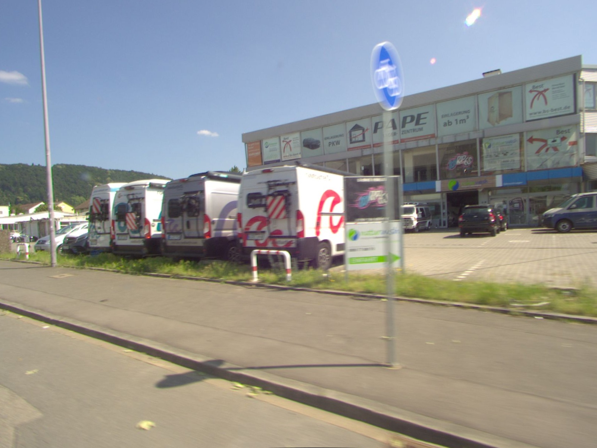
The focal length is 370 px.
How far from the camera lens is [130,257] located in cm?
1292

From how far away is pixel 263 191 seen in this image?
8.82m

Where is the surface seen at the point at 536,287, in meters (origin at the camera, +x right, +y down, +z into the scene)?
(3.54, 0.91, 5.29)

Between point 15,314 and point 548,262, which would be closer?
point 15,314

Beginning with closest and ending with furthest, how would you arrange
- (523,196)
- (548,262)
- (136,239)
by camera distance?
1. (548,262)
2. (136,239)
3. (523,196)

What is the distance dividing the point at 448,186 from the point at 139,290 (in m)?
26.4

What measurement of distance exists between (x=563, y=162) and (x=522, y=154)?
2.58 metres

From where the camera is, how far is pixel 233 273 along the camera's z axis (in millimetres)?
8540

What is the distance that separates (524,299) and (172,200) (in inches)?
365

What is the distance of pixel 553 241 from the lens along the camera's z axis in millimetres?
14389

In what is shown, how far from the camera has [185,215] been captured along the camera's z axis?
1022cm

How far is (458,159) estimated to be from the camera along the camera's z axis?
28.4 meters

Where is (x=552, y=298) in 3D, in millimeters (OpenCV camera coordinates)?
(3412, 967, 4781)

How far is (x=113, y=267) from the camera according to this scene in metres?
11.1

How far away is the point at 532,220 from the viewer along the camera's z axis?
1146 inches

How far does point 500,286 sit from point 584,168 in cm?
2621

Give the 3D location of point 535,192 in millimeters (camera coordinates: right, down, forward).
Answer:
(17921, -2255, 27070)

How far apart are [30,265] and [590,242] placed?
20.2 metres

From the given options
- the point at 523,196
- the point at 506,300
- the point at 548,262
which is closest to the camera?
the point at 506,300

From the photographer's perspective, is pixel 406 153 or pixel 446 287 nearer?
pixel 446 287

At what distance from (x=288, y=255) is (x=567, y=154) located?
25614mm

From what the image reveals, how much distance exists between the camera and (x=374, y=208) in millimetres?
6945

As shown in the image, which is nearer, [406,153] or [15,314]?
[15,314]
